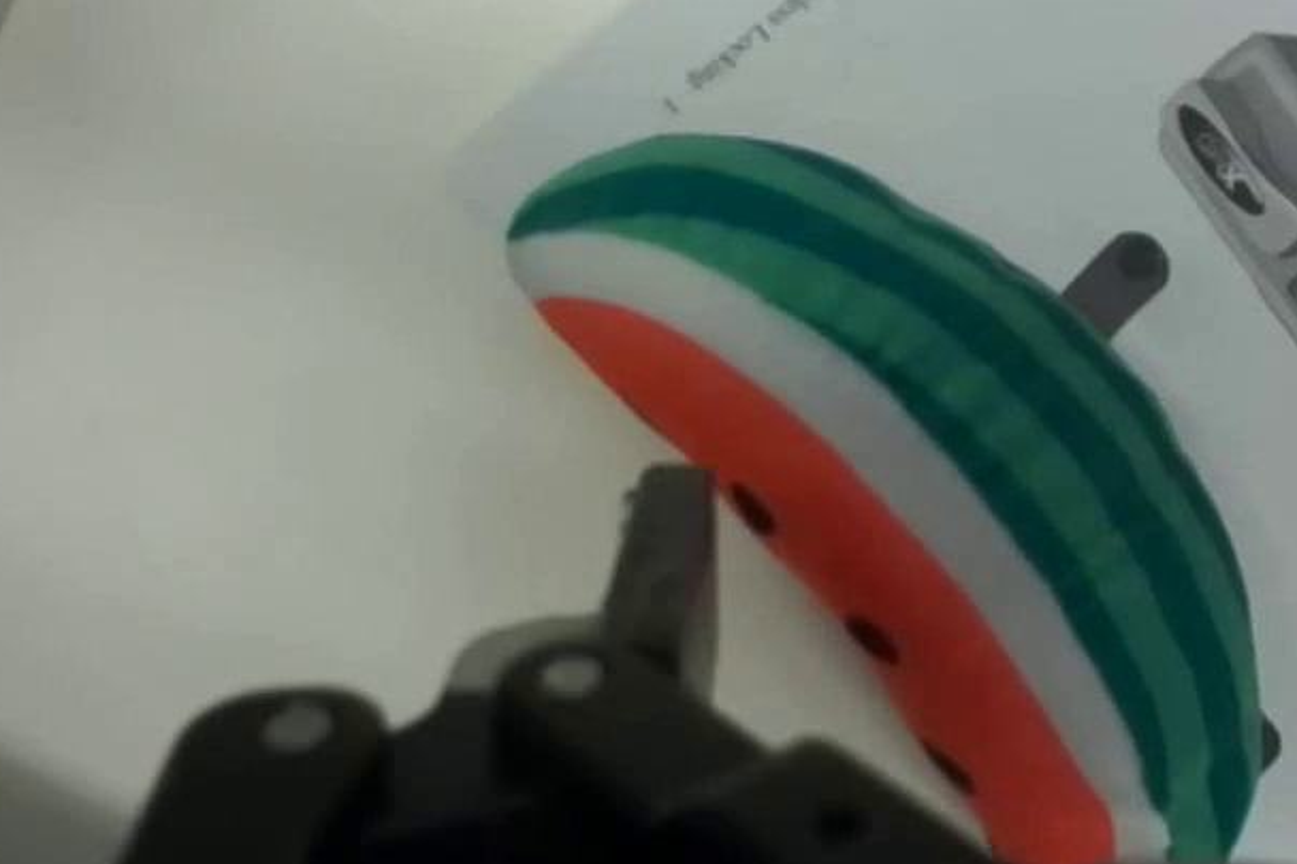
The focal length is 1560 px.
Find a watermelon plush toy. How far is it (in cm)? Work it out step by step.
Pixel: (931, 436)
Edge pixels: (807, 586), (1102, 336)
Size in the image = sqrt((1102 - 807)^2 + (586 - 336)^2) = 387 px
Real size ≈ 5.0 cm
Distance = focal length * real size / size in the image = 1560 * 5.0 / 387 = 20.2 cm
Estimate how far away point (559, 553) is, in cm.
24.6
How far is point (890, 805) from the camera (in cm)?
9.4
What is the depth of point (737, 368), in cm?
18.5
